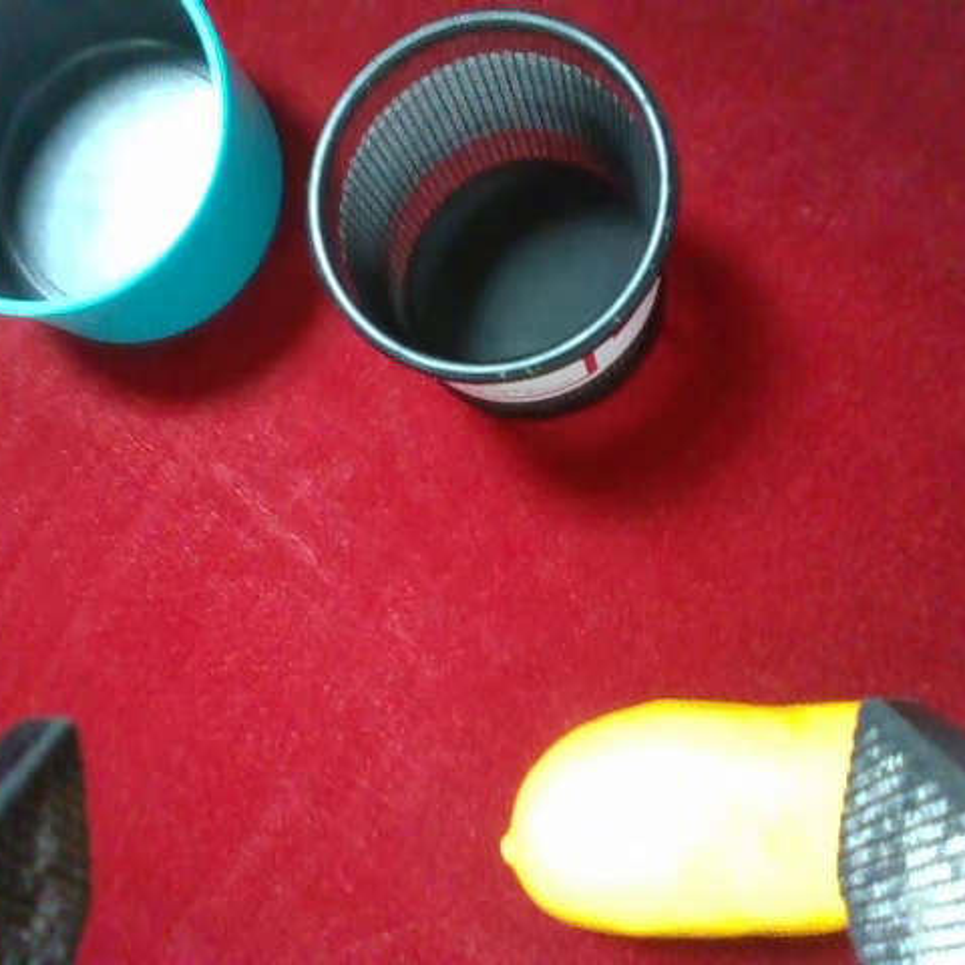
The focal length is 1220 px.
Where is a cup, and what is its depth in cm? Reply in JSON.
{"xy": [495, 208], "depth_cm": 37.6}
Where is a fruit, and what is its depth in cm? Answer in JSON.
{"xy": [682, 815], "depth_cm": 30.9}
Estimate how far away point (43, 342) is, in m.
0.406
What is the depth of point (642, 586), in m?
0.366
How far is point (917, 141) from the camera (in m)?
0.359
